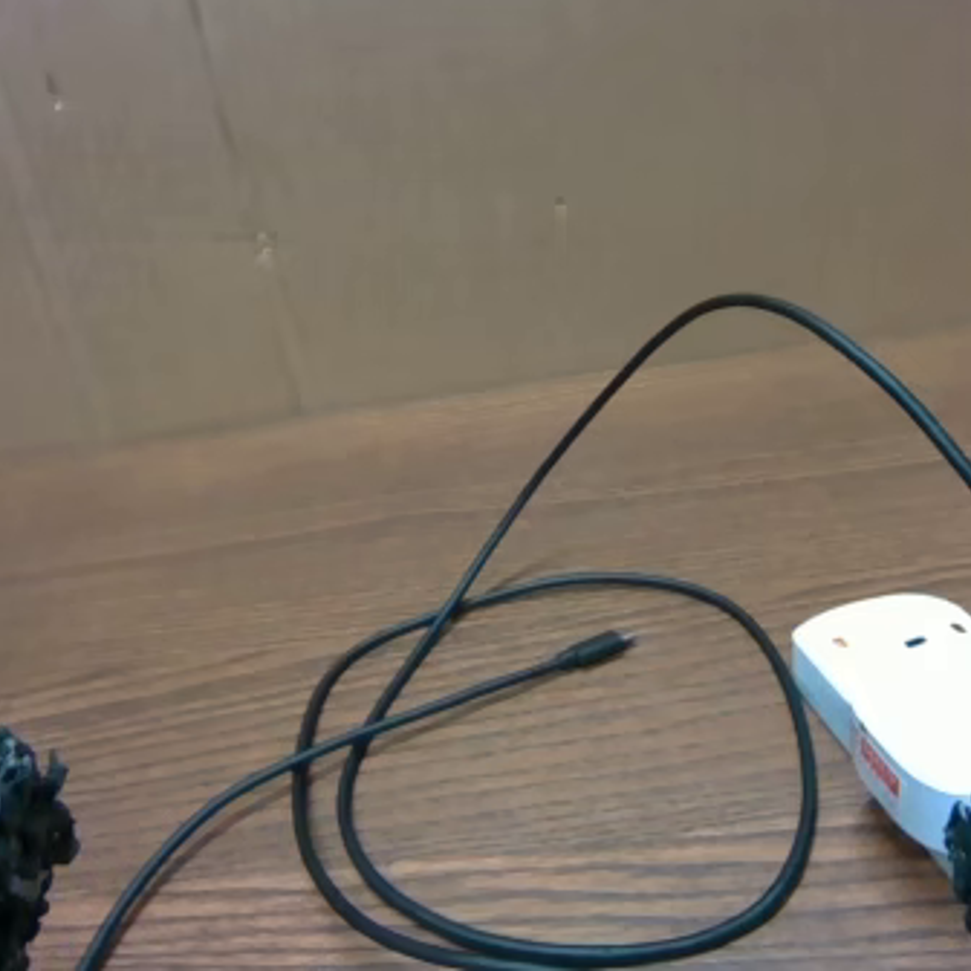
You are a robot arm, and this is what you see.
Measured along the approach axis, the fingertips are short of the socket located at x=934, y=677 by 5.9 inches.
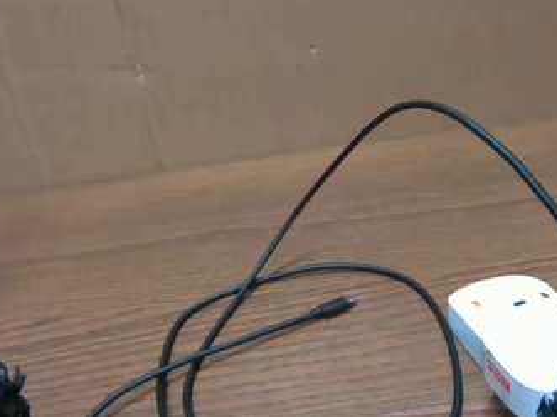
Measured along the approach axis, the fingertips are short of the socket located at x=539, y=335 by 5.4 inches.
